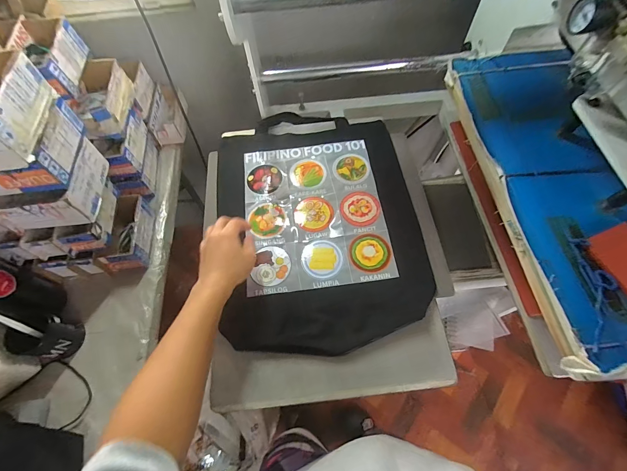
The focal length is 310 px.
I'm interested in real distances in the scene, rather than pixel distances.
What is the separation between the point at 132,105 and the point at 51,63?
0.178 m

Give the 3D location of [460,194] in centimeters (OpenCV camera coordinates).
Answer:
(34.8, -9.7, 72.7)

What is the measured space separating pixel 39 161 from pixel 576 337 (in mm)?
797

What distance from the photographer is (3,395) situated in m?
0.617

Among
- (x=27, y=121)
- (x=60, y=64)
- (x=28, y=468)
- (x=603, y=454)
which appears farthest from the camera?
(x=603, y=454)

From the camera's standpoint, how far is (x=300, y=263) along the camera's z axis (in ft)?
1.875

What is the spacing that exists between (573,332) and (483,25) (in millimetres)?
698

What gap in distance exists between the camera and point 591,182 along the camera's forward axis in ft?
1.545

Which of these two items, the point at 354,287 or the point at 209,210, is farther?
the point at 209,210

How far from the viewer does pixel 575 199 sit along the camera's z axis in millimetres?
472

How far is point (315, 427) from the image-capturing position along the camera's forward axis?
3.965 ft

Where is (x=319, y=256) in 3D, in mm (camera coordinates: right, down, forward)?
(11, 39, 576)

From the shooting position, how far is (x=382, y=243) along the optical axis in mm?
584

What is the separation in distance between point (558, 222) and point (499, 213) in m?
0.087

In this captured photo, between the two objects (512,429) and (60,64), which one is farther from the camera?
(512,429)

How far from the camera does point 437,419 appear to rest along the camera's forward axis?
1.214 meters

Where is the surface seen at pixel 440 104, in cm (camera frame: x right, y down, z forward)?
(39.1, -40.5, 94.9)

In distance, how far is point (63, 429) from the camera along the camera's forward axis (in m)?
0.586

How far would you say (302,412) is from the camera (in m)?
1.225

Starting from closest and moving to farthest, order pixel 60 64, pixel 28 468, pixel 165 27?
1. pixel 28 468
2. pixel 60 64
3. pixel 165 27

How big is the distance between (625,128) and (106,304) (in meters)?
0.977

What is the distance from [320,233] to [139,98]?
1.996 ft
